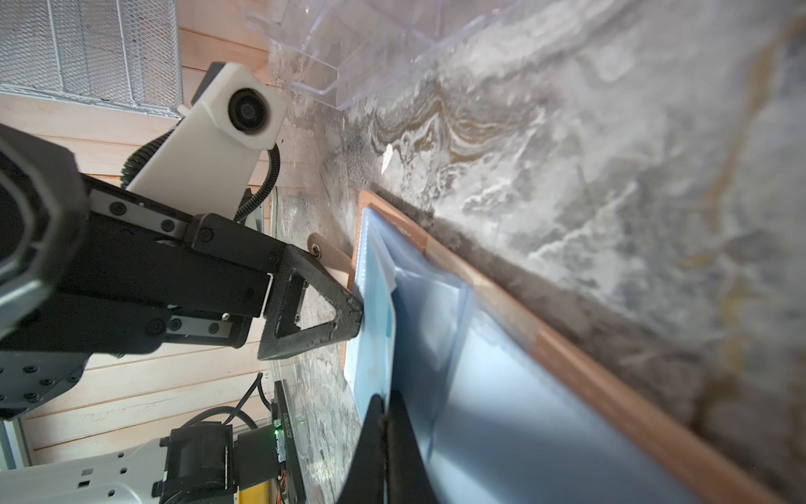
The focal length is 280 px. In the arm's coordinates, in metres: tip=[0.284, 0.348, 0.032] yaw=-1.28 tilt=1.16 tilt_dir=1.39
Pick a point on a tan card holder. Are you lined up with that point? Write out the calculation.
Tan card holder: at (567, 349)
Where the gripper would land if lowered vertically: (425, 394)
Offset right in the image ≈ 0.051 m
Offset up in the image ≈ 0.034 m
Image right, in the arm's axes = (cos(yaw), sin(yaw)) = (cos(-1.28), sin(-1.28)) = (0.287, -0.958)
Image up, in the arm's axes = (-sin(yaw), cos(yaw)) = (0.958, 0.287)
Move = offset right · image right + offset up · image up = 0.051 · (0.287, -0.958) + 0.034 · (0.958, 0.287) = (0.047, -0.039) m
Target = tip + move = (0.284, 0.348) + (0.047, -0.039) = (0.331, 0.309) m
Distance to move = √(0.047² + (-0.039)²) = 0.061 m
Lined up (within 0.02 m)? 0.061 ≥ 0.02, so no
